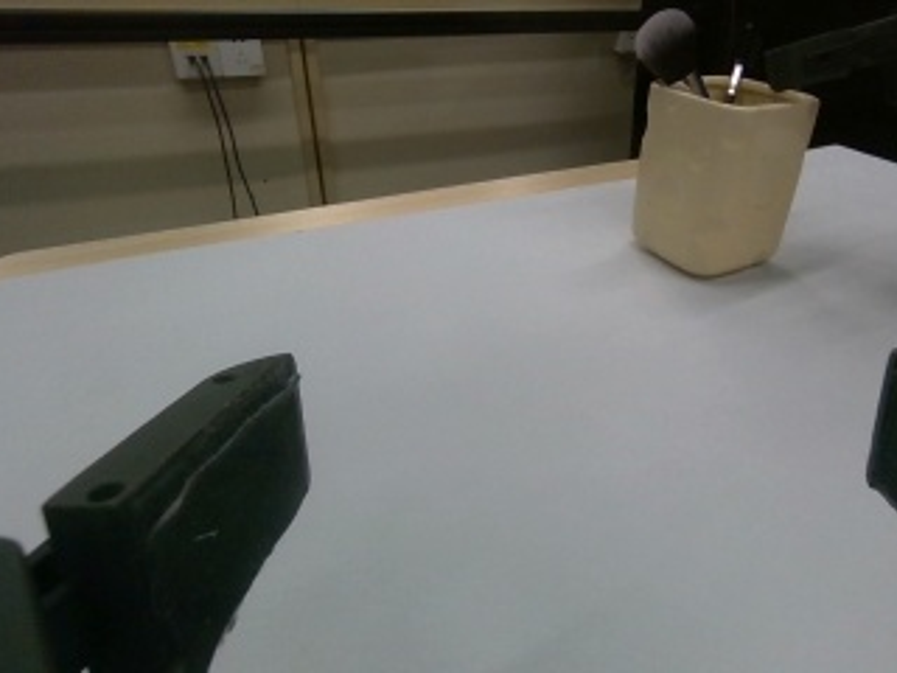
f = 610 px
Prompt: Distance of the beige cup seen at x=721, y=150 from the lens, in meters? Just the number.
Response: 0.343

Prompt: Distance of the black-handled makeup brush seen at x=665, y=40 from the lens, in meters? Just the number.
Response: 0.353

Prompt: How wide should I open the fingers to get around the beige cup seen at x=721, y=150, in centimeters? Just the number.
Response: 9.7

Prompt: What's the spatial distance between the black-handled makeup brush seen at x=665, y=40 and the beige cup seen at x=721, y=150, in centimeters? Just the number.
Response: 7.4

